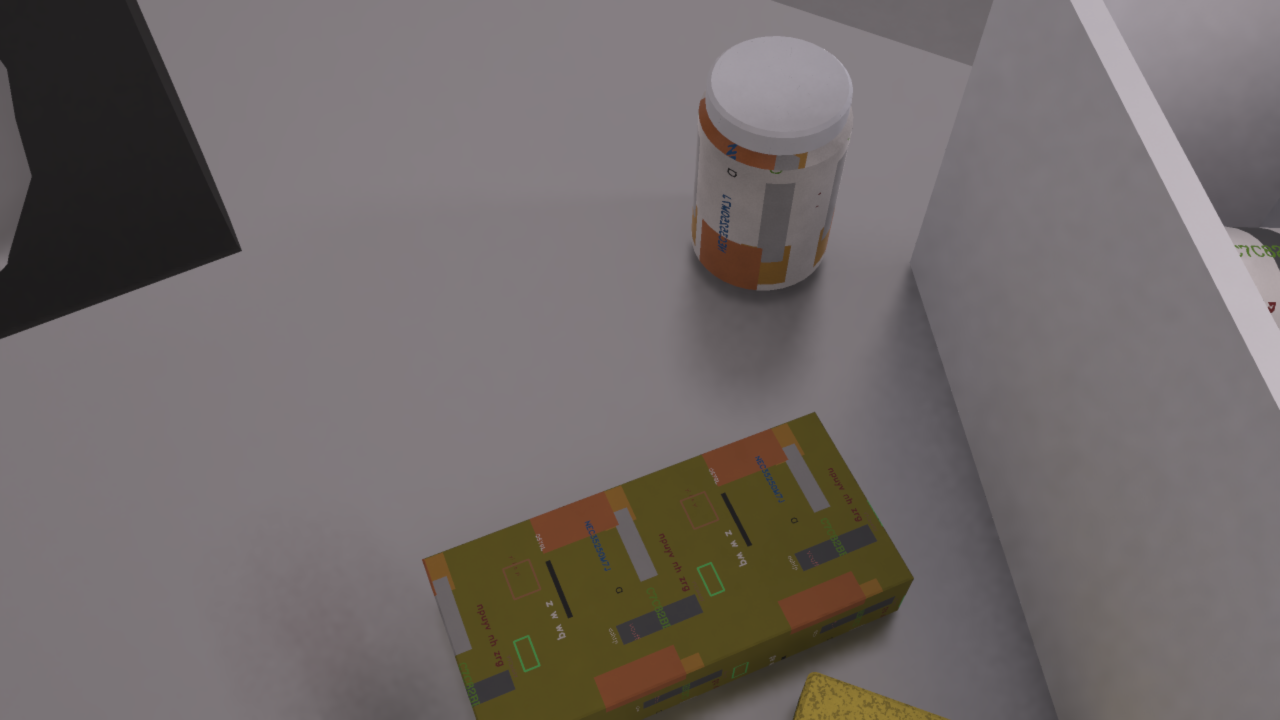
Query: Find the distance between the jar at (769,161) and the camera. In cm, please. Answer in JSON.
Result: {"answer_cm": 52.5}
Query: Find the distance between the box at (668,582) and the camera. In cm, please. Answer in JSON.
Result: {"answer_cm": 47.6}
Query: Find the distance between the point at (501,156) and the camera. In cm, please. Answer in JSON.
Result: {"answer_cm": 66.5}
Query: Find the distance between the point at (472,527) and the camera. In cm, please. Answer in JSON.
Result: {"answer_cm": 53.2}
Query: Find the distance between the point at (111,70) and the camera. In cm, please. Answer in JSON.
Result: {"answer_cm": 15.1}
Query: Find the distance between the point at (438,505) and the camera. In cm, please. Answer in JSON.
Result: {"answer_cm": 53.8}
